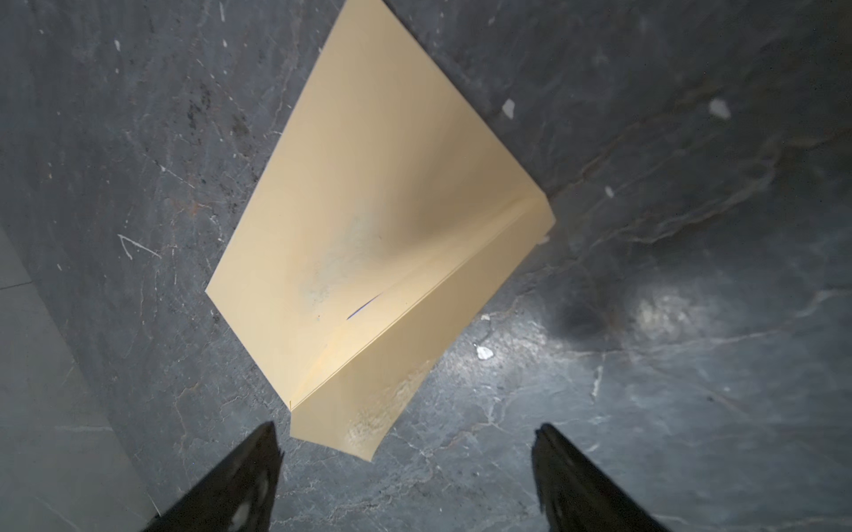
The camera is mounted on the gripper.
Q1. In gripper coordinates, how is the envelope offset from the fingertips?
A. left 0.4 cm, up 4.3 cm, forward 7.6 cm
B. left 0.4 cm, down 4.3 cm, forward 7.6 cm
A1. A

